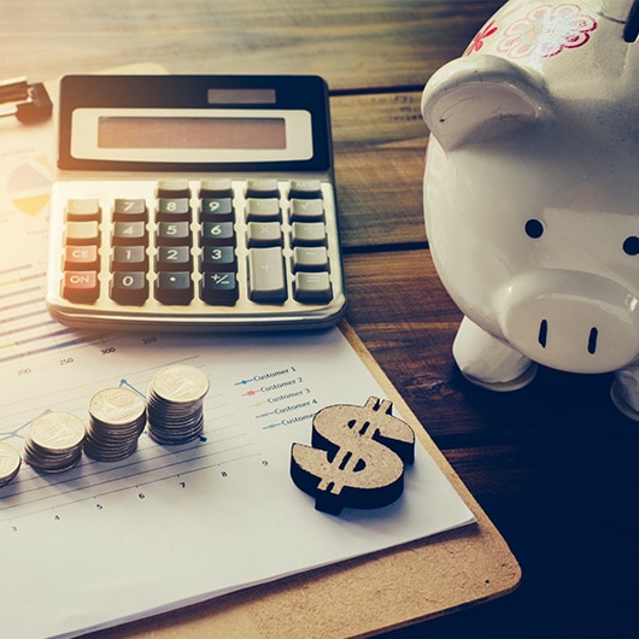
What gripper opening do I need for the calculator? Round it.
Just about 12 cm.

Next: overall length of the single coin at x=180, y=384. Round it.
2 cm or so.

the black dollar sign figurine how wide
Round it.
5 cm

